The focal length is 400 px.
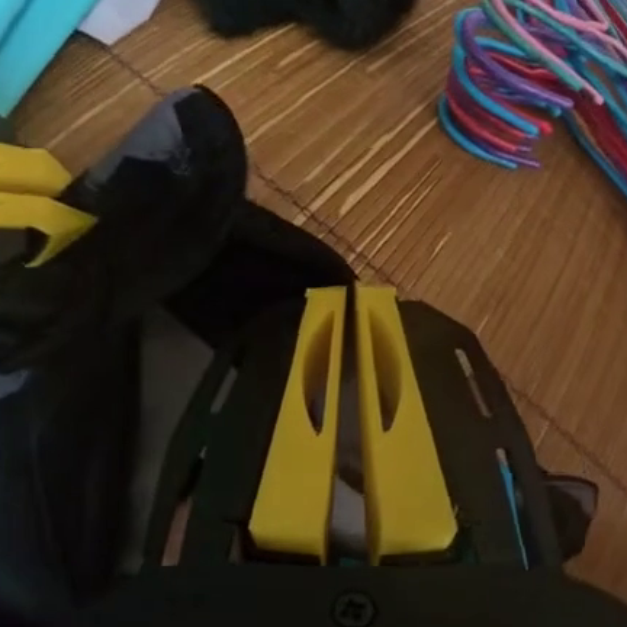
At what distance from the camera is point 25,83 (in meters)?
0.190

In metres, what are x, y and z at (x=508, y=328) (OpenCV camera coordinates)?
(0.108, 0.009, 0.208)

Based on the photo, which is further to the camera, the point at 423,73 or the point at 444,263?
the point at 423,73

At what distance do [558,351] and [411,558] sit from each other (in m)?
0.197

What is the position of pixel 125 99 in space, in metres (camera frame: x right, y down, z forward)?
(-0.120, -0.130, 0.217)

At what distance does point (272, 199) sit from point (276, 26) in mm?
145

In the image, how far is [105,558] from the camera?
0.146m

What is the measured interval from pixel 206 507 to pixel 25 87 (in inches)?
10.42

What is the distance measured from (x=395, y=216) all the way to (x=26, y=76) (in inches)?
9.55

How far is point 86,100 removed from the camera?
0.214 m

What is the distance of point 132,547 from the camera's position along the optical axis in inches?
5.86

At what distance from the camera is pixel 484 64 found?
0.157 metres

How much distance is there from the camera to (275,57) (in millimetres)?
237

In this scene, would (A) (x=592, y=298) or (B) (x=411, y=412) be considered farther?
(A) (x=592, y=298)

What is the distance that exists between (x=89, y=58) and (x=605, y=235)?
0.383m

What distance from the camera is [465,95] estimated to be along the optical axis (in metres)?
0.196

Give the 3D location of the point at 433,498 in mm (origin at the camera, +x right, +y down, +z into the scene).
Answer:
(20, 32, 64)

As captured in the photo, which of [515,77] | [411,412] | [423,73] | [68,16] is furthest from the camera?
[423,73]

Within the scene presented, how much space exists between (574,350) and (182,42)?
324 mm

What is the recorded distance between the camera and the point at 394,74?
24.5 centimetres

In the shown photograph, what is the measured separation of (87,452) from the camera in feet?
0.506

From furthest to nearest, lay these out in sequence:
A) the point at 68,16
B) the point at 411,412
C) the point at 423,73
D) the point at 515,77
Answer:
1. the point at 423,73
2. the point at 68,16
3. the point at 515,77
4. the point at 411,412

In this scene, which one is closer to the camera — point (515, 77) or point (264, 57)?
point (515, 77)
